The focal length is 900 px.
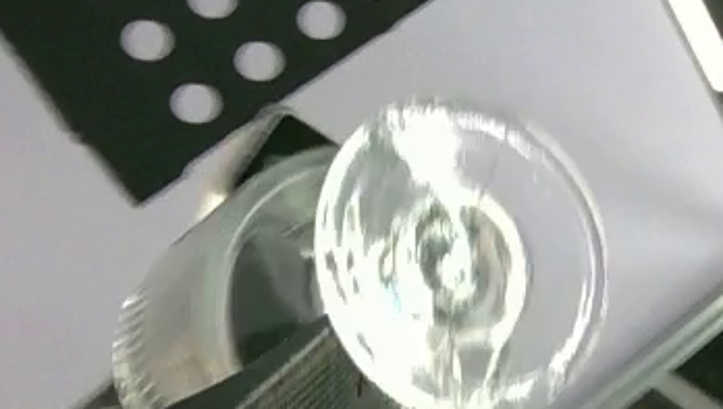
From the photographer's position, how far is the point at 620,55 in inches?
34.00

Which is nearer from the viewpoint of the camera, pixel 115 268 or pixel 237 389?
pixel 237 389

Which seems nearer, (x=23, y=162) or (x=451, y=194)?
(x=451, y=194)

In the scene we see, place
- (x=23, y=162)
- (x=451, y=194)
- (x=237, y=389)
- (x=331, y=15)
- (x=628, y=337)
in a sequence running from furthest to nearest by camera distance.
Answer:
(x=628, y=337), (x=23, y=162), (x=331, y=15), (x=451, y=194), (x=237, y=389)

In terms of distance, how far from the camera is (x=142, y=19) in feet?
1.792

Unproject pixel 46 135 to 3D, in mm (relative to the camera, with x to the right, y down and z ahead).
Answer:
(-244, -55, 801)

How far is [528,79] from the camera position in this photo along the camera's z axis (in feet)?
2.800

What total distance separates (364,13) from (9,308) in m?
0.439

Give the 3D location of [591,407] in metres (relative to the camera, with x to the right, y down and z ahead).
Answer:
(0.239, 0.214, 0.916)

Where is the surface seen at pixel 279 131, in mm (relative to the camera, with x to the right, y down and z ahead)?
(-30, -29, 370)

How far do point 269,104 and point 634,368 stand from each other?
0.548 m

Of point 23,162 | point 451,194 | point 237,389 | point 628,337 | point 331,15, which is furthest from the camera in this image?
point 628,337

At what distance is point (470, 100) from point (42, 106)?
354 millimetres

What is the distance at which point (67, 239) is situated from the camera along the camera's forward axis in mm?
816

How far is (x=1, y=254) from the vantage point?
0.811 m

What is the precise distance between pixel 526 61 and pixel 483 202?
72.6 centimetres

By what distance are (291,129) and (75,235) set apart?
494 mm

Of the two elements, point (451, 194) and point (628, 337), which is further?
point (628, 337)

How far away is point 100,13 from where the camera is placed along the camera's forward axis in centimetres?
54.7

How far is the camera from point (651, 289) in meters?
0.914

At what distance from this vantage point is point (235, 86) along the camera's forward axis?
550 millimetres

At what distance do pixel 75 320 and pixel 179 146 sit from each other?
1.090 feet

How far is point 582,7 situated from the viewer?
85.0 cm
